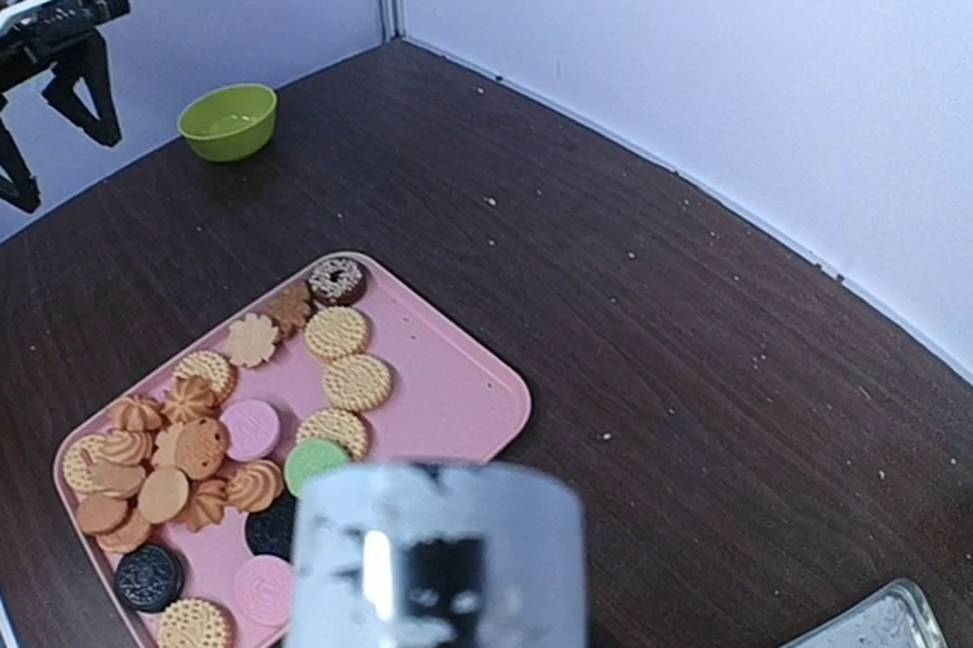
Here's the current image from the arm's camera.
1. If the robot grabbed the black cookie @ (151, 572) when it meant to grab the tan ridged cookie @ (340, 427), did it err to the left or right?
left
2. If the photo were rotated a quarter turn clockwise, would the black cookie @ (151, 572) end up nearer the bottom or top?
top
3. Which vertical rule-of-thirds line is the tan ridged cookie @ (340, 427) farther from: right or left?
right
